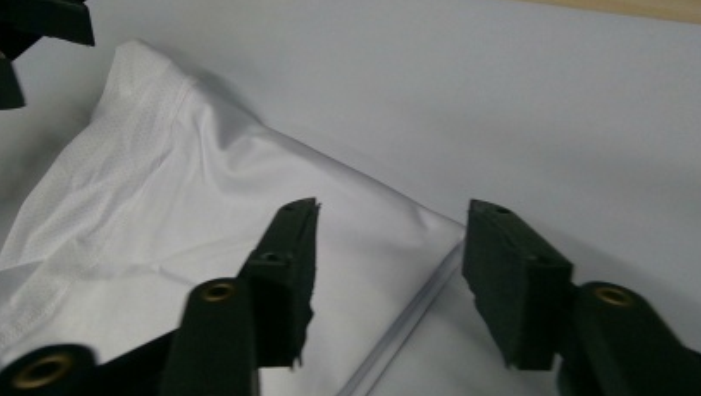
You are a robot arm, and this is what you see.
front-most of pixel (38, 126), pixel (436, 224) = Pixel (436, 224)
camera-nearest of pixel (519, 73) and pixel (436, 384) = Pixel (436, 384)
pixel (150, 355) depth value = 6.3 cm
